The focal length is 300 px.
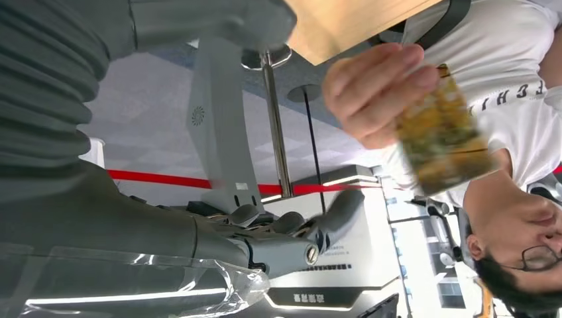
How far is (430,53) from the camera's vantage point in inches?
28.60

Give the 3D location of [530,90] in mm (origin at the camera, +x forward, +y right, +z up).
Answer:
(700, 596, 161)

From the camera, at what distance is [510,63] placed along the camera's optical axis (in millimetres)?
696

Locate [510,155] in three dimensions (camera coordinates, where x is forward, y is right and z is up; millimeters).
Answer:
(712, 558, 6)

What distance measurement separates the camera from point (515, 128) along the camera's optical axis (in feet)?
2.313

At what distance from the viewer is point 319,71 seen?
2.275 meters

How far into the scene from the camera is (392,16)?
0.500 m

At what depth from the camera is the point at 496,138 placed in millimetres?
713

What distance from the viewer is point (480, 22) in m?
0.668

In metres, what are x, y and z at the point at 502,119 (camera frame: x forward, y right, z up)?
(0.709, 0.536, 0.092)

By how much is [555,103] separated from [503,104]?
0.152 meters

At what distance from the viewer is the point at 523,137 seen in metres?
0.704

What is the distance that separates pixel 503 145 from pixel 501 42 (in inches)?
9.45

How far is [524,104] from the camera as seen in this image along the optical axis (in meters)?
0.702
